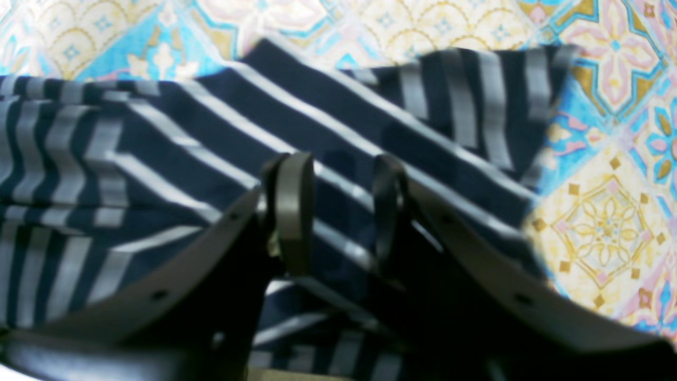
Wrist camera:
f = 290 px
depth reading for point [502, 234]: 19.1 centimeters.
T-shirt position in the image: [158, 159]
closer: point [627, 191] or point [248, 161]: Point [248, 161].
